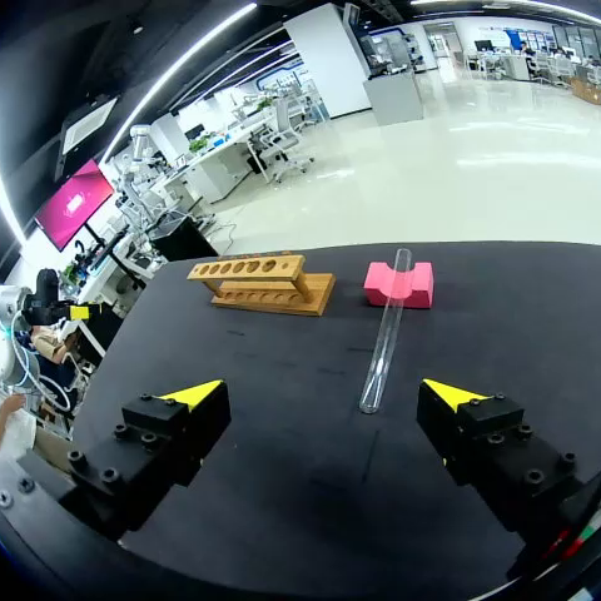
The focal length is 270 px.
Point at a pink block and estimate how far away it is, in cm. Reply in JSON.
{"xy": [415, 287], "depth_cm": 28.9}
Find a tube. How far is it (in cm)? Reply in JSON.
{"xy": [392, 313], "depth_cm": 31.3}
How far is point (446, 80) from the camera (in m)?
3.871
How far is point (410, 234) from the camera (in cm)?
162.8
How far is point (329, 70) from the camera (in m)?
3.553
